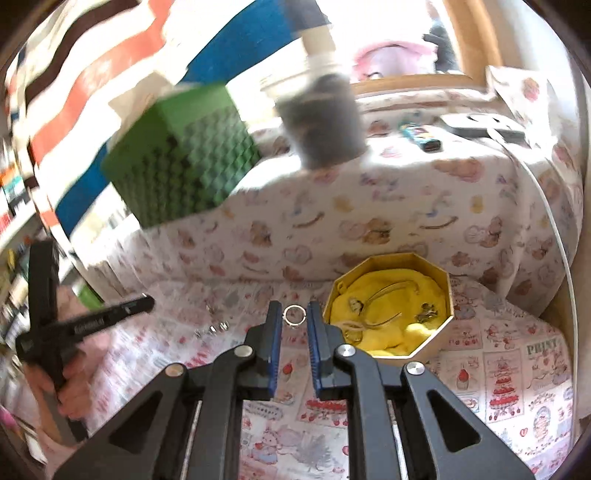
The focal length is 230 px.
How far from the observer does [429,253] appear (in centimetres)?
21.0

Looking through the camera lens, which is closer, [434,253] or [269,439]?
[269,439]

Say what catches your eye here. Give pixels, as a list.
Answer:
- thin silver ring [294,316]
- printed cloth [510,373]

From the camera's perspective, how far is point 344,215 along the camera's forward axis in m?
0.212

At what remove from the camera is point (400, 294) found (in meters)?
0.205

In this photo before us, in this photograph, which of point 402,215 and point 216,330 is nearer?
point 402,215

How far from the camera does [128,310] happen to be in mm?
184

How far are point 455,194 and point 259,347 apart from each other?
0.188m

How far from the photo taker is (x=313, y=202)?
0.214 meters

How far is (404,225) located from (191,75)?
1.089ft

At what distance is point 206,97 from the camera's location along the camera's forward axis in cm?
20.1

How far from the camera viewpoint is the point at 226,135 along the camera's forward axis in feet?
0.775

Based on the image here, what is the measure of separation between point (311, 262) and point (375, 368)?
0.204 metres

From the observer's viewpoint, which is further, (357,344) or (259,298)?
(259,298)

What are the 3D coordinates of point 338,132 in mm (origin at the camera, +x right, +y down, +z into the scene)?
(39, -104, 179)

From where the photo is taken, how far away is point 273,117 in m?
0.299

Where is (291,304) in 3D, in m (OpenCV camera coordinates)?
(-0.003, 0.069, 0.274)

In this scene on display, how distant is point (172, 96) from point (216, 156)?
0.278 feet
